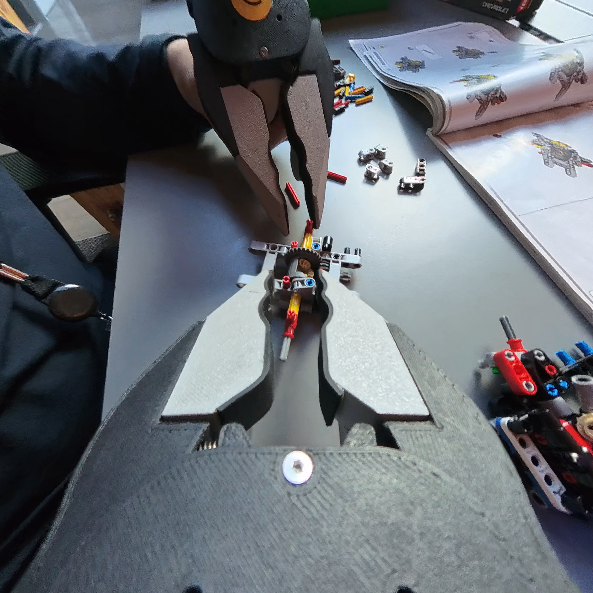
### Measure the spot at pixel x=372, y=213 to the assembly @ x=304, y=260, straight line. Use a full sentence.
From the spot at pixel x=372, y=213 to the assembly @ x=304, y=260 it is 9.3 centimetres.

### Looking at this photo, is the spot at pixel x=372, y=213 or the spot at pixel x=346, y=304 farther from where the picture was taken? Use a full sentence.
Of the spot at pixel x=372, y=213 and the spot at pixel x=346, y=304, the camera is farther from the spot at pixel x=372, y=213.

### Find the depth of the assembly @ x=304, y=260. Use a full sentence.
In camera coordinates, the assembly @ x=304, y=260 has a depth of 18.0 centimetres.

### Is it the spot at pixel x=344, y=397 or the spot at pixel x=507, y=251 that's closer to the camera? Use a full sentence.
In the comparison between the spot at pixel x=344, y=397 and the spot at pixel x=507, y=251, the closer to the camera is the spot at pixel x=344, y=397.

